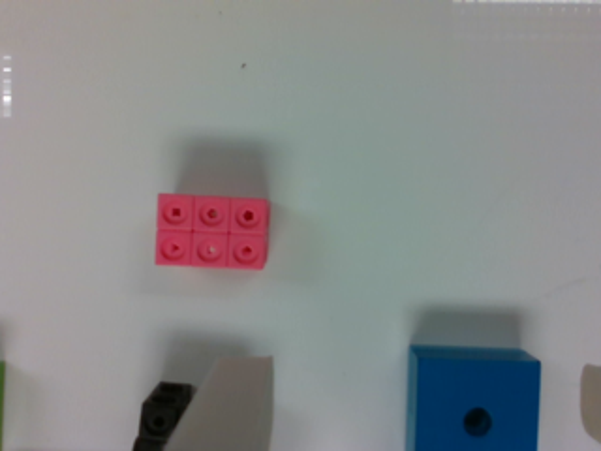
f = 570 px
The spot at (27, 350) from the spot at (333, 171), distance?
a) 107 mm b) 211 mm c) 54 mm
b
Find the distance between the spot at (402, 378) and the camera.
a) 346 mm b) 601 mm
a
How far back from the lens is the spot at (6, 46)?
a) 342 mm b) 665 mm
a
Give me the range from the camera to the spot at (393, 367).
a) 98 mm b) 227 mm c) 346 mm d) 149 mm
c
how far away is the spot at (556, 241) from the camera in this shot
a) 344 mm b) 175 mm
a
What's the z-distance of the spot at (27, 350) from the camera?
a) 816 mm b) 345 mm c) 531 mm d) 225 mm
b
